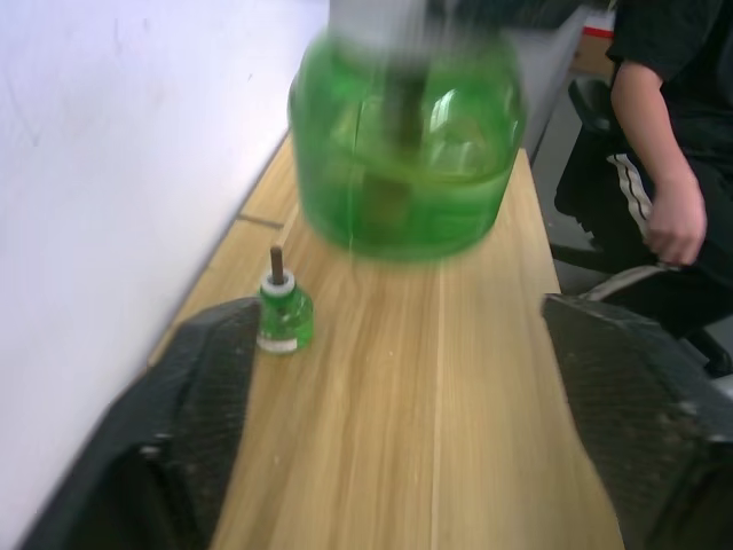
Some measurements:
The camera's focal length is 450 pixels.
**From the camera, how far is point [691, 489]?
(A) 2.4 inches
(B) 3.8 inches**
(A) 2.4 inches

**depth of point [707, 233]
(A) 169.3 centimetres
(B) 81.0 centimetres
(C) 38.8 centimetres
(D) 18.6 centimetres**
(B) 81.0 centimetres

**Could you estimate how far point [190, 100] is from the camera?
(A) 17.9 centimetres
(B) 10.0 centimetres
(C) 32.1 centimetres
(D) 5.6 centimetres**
(C) 32.1 centimetres

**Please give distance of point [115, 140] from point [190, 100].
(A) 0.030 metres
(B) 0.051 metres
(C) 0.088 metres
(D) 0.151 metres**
(C) 0.088 metres

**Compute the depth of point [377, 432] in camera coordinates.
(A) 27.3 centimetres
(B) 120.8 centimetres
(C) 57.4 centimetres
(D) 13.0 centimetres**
(A) 27.3 centimetres

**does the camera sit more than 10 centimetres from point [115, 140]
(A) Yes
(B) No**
(A) Yes

